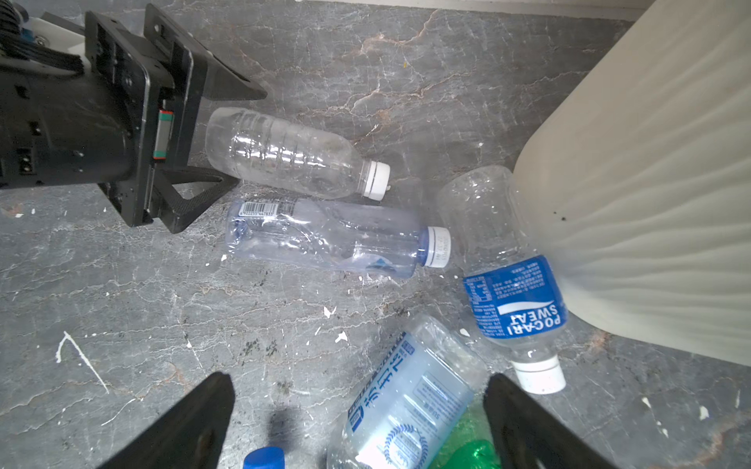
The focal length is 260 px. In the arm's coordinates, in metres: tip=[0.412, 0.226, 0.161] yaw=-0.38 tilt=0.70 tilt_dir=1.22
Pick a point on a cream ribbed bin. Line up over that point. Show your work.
Cream ribbed bin: pixel (650, 203)
Where the gripper would land: (359, 335)
Error right in the image ~ 0.146 m
Error up in the image ~ 0.071 m
Image right, in the arm's axes = (cos(yaw), sin(yaw)) = (cos(-0.38), sin(-0.38)) = (0.929, -0.371)
Image up, in the arm's axes = (-sin(yaw), cos(yaw)) = (0.371, 0.929)
Move = error right * image right + error up * image up = 0.146 * (0.929, -0.371) + 0.071 * (0.371, 0.929) = (0.162, 0.012) m
Goal = tip + move = (0.412, 0.226) + (0.162, 0.012) = (0.574, 0.238) m
Distance to move = sqrt(0.162**2 + 0.012**2) = 0.162 m
Lined up before moving (within 0.02 m)? 0.162 >= 0.02, so no
